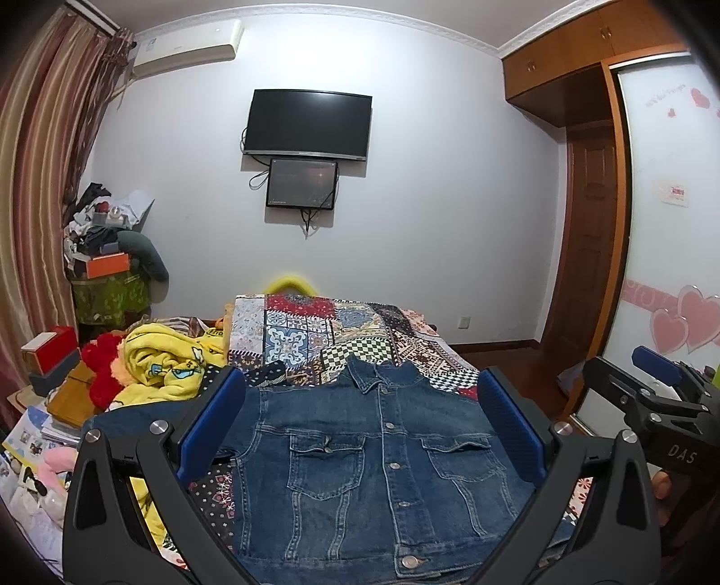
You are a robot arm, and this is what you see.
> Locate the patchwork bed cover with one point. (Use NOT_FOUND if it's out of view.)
<333, 328>
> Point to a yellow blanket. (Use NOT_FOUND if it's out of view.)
<166, 365>
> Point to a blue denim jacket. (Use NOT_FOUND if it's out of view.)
<373, 468>
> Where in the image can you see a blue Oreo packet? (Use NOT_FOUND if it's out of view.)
NOT_FOUND
